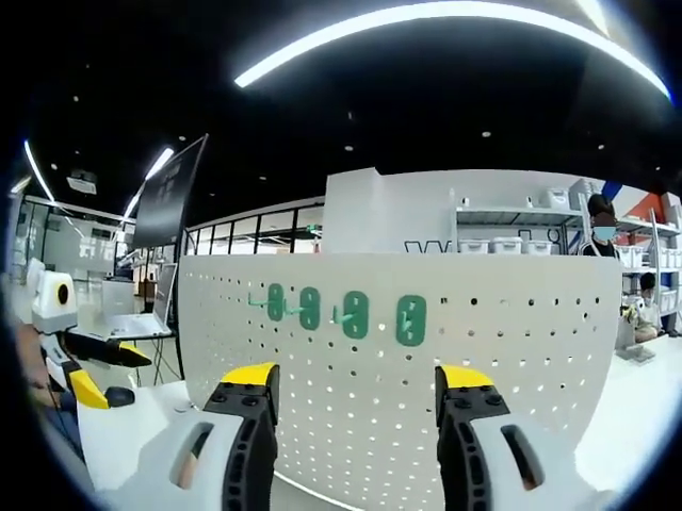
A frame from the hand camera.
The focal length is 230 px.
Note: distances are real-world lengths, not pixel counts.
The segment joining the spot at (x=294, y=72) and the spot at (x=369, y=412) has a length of 93 in.
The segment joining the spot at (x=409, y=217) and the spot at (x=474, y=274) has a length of 104 in.
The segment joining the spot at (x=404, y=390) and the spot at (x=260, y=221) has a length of 189 in.
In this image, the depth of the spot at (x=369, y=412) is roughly 7 in.
